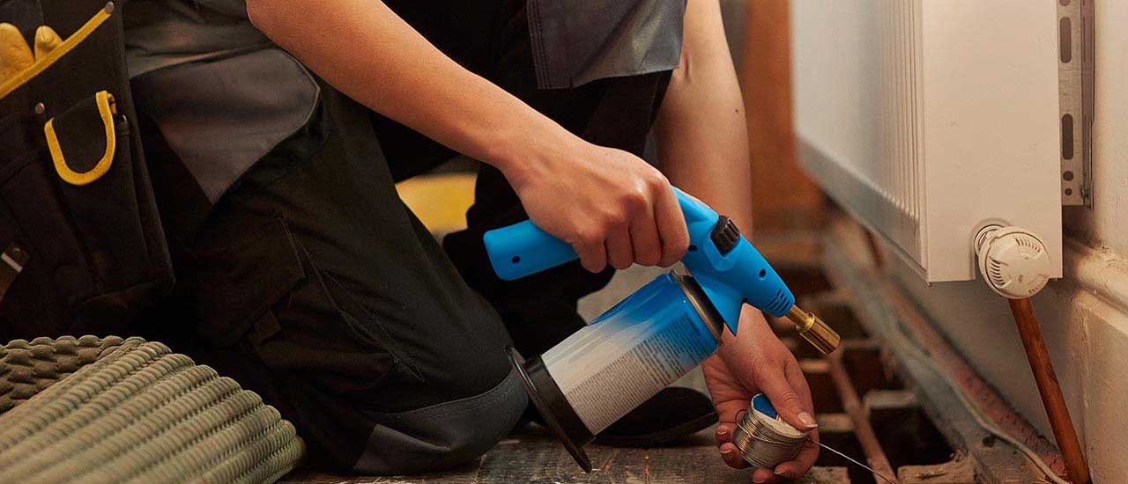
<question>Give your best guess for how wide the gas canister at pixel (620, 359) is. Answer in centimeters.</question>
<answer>6.6 centimeters wide.</answer>
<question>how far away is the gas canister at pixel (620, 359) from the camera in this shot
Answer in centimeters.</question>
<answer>Close to 105.6 centimeters.</answer>
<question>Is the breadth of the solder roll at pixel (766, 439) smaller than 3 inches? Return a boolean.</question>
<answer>true</answer>
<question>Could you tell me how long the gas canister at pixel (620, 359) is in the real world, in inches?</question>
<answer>I'd say 5.5 inches.</answer>
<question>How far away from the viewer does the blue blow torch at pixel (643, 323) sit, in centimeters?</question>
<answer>105.7 centimeters or so.</answer>
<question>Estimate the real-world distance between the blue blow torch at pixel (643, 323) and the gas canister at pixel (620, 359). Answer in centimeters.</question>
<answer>Close to 3.0 centimeters.</answer>
